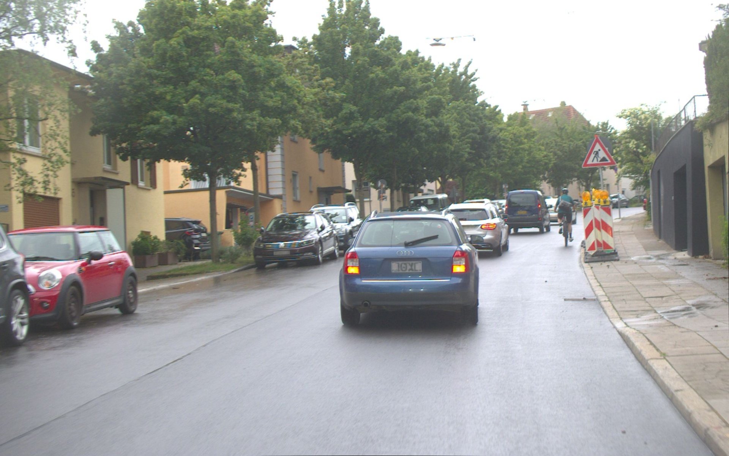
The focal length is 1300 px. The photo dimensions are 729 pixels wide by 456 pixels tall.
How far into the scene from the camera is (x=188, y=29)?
35.4m

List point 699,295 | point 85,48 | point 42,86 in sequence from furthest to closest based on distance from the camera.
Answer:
point 85,48 > point 42,86 > point 699,295

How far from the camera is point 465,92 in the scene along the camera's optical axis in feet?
259

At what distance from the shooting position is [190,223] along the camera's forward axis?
47.7 meters

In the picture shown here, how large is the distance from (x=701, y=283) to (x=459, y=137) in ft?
165

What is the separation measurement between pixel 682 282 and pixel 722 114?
7842 millimetres

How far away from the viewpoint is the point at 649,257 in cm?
2850

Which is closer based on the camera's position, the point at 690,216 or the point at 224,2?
the point at 690,216

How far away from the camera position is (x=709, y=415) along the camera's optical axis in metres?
8.49

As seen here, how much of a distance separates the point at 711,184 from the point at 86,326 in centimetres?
1718

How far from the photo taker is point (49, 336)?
16982mm

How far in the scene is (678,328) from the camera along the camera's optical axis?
1371 centimetres

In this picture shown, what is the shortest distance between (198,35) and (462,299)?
2191 cm

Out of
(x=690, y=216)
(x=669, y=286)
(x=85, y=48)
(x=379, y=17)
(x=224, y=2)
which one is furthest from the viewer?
(x=379, y=17)

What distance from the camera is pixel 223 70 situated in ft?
117

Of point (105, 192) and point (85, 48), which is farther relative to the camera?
point (105, 192)

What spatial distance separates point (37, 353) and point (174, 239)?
100ft

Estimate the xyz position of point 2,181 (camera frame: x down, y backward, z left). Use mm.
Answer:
(-970, -30185, 8357)

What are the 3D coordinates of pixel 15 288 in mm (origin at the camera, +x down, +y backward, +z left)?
(753, -15021, 4002)

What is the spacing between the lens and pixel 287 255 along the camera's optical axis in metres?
35.3

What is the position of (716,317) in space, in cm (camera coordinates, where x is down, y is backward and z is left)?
(110, -1527, -415)

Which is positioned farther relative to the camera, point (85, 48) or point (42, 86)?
point (85, 48)

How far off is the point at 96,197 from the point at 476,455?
3162 centimetres
